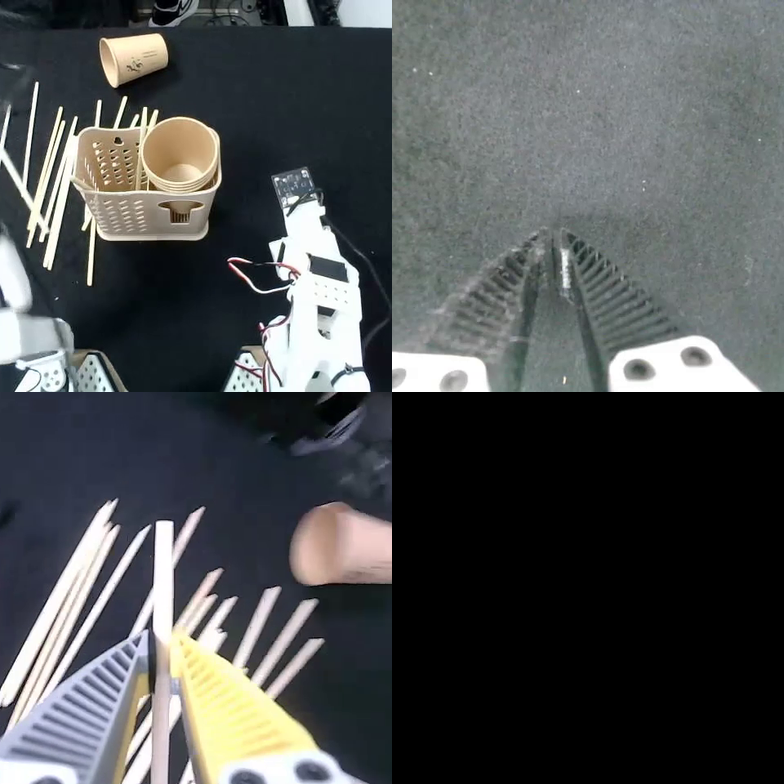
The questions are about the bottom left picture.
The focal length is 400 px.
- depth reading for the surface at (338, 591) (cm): 41.2
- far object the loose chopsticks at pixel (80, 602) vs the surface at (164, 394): surface at (164, 394)
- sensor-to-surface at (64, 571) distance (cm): 38.1
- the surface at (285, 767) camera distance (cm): 7.7
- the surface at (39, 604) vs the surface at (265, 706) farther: surface at (39, 604)
